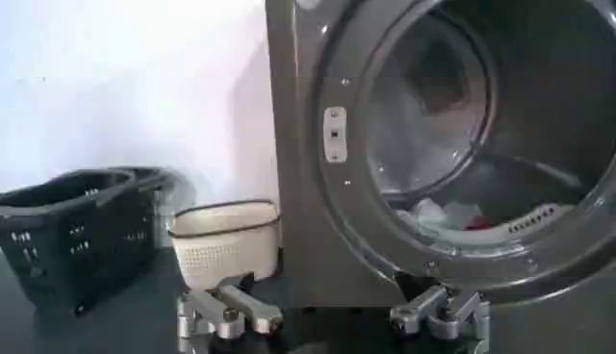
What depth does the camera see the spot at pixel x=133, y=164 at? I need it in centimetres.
60.1 cm

